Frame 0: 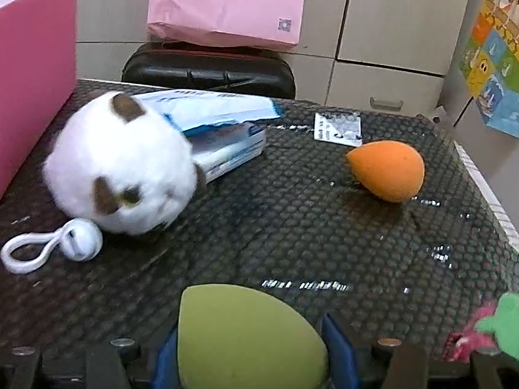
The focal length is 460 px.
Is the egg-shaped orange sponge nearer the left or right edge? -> right
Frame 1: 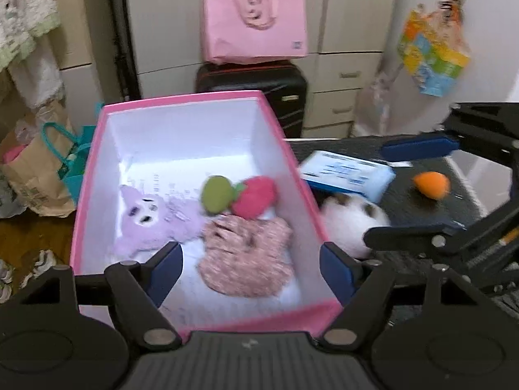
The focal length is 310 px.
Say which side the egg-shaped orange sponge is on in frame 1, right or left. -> right
